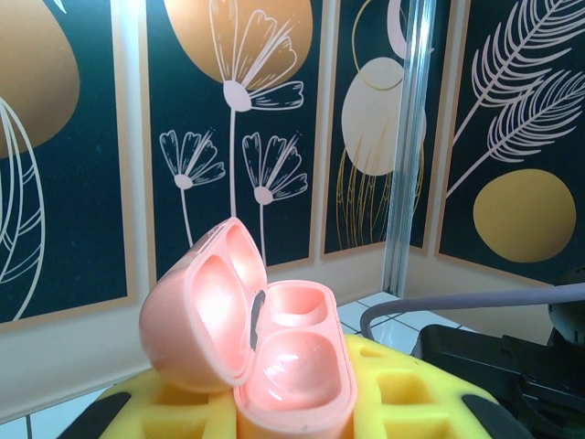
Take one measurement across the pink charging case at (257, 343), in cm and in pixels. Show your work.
Actual size ≈ 4.0 cm
Edge pixels: (168, 272), (350, 416)
Apparent size = √((350 - 168)² + (416 - 272)²) = 232 px
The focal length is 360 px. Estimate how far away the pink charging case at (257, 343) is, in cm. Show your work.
Depth = focal length · actual size / apparent size = 360 · 4.0 / 232 = 6.2 cm
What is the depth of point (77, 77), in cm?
43.7
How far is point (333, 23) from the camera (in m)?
0.663
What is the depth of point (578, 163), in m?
0.610
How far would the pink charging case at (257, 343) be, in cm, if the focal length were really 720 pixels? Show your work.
Depth = focal length · actual size / apparent size = 720 · 4.0 / 232 = 12.4 cm
